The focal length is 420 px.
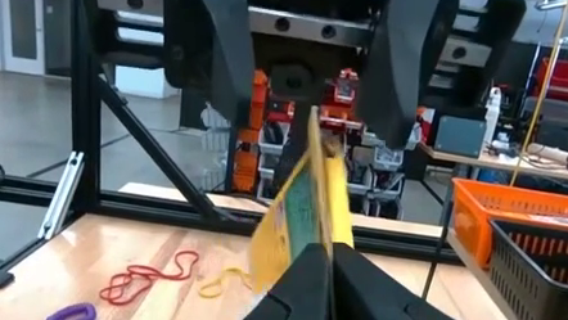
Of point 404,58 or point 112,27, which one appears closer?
point 404,58

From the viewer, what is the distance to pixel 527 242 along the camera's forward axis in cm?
34.6

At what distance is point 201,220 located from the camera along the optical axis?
724 millimetres

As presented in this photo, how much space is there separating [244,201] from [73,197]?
0.313 meters

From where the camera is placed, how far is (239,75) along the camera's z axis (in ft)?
0.393

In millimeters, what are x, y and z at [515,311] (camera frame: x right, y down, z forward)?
(168, 110, 294)

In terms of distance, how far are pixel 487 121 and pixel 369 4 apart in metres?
2.600

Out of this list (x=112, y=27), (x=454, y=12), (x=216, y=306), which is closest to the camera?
(x=454, y=12)

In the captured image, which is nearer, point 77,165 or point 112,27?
point 112,27

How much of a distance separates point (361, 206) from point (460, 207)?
7.068 ft

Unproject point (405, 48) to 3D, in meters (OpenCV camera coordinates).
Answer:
(0.041, -0.038, 0.145)

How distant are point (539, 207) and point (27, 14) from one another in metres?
5.350

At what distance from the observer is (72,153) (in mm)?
693

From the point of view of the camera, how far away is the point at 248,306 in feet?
1.699

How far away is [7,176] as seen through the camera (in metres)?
0.771

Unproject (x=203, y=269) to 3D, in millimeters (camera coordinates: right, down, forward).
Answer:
(-116, 159, 596)

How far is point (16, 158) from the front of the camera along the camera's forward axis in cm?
290.5

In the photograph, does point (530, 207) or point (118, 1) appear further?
point (530, 207)

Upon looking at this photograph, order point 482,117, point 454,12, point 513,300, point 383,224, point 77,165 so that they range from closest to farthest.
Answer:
point 454,12
point 513,300
point 77,165
point 383,224
point 482,117

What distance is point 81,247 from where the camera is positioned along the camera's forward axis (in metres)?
0.606

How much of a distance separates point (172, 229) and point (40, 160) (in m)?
2.719

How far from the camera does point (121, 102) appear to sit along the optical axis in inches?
27.04

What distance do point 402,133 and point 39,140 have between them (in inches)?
147.52
